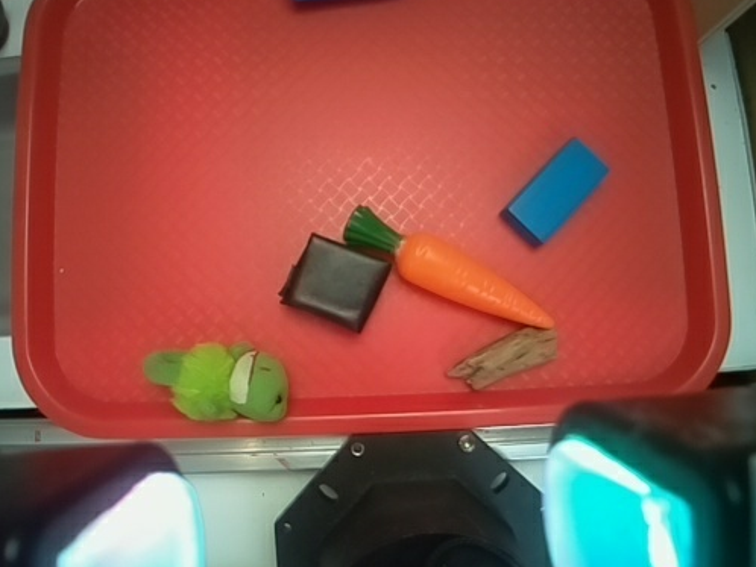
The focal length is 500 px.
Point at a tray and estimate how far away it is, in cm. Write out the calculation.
Location: (219, 112)
Opposite edges: (15, 187), (714, 171)
Apparent size = √((714 - 15)² + (187 - 171)²) = 699 px
Physical size ≈ 40.8 cm
Distance from the camera = focal length · physical size / apparent size = 500 · 40.8 / 699 = 29.2 cm
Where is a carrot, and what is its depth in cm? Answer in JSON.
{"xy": [468, 278], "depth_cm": 27.1}
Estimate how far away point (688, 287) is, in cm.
29.1
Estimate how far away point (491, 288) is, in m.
0.272
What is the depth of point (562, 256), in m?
0.291
